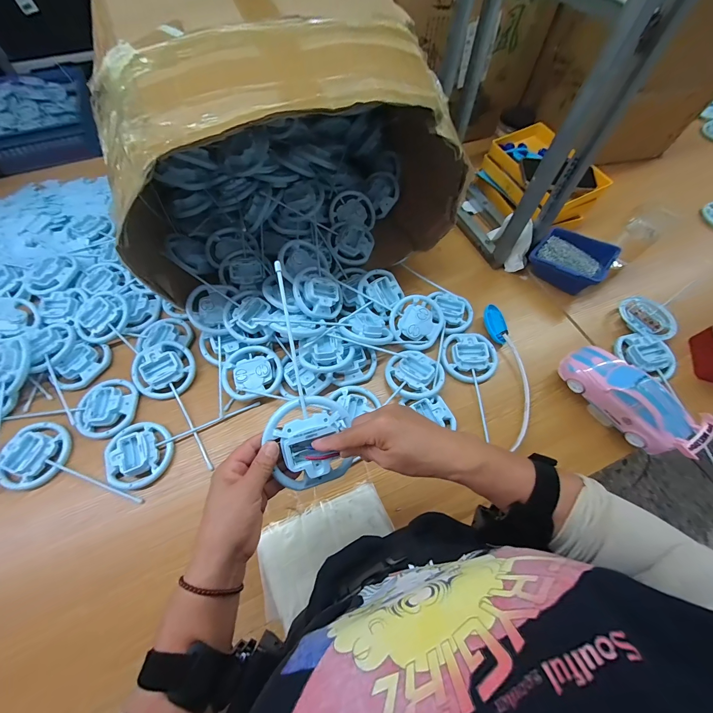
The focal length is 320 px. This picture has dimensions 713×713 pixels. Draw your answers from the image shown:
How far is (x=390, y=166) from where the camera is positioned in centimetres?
73.3

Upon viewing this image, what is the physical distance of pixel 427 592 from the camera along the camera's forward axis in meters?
0.18

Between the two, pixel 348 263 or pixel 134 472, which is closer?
pixel 134 472

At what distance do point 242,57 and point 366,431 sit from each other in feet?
1.57

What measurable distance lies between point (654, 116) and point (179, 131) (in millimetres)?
1038

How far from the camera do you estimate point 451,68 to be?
63.5 cm

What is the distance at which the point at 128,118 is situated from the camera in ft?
1.27

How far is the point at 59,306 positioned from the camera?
64.8 cm

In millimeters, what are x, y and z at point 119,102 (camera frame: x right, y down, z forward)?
(-305, -326, 412)

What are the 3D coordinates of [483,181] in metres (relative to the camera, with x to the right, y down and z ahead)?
(0.303, -0.419, 0.769)

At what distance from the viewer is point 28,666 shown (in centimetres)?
42.1

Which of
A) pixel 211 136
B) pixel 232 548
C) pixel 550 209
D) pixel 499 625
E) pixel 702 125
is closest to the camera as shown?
pixel 499 625

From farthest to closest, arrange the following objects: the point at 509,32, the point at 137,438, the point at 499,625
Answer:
the point at 509,32, the point at 137,438, the point at 499,625

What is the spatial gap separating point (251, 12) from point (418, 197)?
0.39 meters

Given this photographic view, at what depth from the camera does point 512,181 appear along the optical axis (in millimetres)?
716

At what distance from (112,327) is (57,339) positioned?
9.5 centimetres

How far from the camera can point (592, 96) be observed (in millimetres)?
422

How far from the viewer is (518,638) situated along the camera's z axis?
151 millimetres

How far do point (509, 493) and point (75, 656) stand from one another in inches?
24.15

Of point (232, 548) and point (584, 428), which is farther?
point (584, 428)

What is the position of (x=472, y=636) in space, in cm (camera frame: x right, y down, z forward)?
(5.7, 13.8, 15.9)

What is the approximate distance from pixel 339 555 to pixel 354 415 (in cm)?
22.0

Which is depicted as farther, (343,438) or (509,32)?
(509,32)
